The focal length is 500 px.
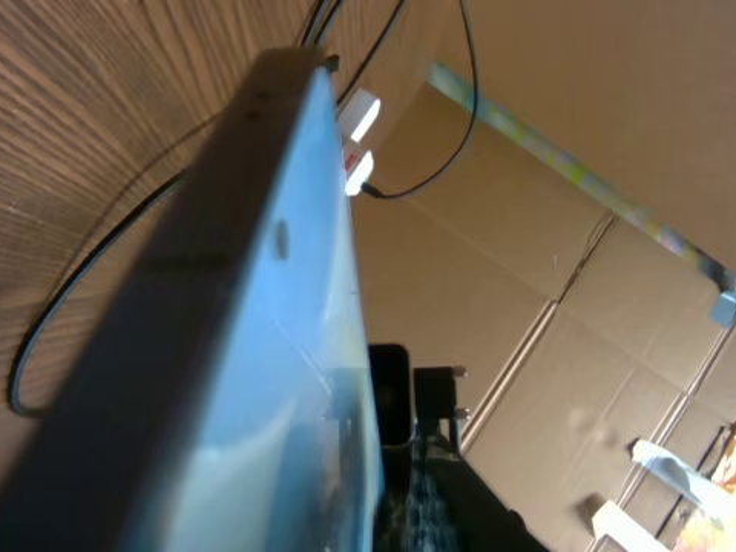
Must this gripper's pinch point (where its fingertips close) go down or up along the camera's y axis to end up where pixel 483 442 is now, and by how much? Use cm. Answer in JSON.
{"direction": "down", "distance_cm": 27.6}

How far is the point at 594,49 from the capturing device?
26.07 inches

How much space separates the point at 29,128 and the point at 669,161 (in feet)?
2.779

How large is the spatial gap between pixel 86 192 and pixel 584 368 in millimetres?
924

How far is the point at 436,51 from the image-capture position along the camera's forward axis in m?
0.855

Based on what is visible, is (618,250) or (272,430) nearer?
(272,430)

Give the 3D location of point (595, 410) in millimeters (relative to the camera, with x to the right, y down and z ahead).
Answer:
(429, 253, 938)

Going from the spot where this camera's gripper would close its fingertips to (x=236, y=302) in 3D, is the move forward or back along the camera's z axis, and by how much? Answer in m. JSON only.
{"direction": "back", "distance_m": 0.039}

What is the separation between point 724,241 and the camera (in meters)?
0.864

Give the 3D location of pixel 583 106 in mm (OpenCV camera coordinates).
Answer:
(337, -265, 778)

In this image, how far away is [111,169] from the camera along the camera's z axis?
0.224 m

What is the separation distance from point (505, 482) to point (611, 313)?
0.376 metres

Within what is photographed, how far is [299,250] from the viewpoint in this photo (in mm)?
76

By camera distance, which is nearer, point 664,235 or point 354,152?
point 354,152

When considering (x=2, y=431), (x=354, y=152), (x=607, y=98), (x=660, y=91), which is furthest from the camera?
(x=607, y=98)

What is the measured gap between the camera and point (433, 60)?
35.13 inches

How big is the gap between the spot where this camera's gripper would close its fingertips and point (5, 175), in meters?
0.161

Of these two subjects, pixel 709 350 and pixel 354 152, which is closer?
pixel 354 152

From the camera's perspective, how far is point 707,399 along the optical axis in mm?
946

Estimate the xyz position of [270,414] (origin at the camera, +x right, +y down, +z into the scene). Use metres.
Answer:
(-0.013, 0.018, 0.065)

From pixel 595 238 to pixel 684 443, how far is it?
0.424 m

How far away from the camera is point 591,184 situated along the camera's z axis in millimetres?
956

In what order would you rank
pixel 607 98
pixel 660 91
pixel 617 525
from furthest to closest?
pixel 617 525, pixel 607 98, pixel 660 91

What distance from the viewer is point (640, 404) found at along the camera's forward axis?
942mm

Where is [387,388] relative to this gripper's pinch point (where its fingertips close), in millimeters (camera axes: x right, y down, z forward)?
(10, 13, 112)

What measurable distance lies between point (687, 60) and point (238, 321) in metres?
0.715

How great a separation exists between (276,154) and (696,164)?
2.783 ft
